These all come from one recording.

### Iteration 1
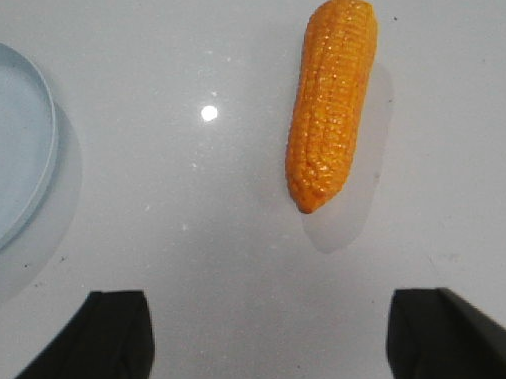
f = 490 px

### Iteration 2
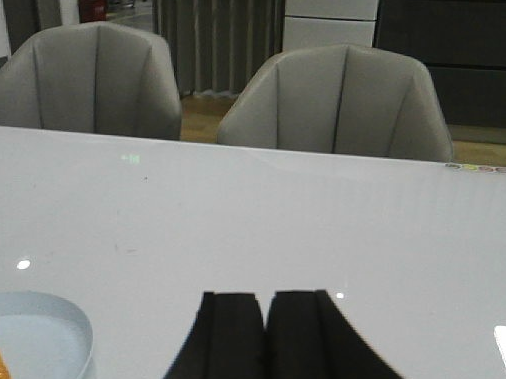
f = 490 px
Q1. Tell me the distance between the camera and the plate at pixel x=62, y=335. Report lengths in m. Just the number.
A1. 0.462

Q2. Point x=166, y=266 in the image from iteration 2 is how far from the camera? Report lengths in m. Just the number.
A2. 0.568

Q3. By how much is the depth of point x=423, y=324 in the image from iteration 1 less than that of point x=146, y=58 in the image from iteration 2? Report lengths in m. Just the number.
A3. 1.088

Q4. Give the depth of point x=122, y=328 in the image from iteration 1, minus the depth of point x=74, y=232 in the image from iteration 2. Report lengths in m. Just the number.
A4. -0.538

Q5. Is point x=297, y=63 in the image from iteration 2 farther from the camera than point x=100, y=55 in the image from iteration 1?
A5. yes

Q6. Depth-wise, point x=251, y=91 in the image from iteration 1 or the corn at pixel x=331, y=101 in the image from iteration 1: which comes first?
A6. corn at pixel x=331, y=101 in the image from iteration 1

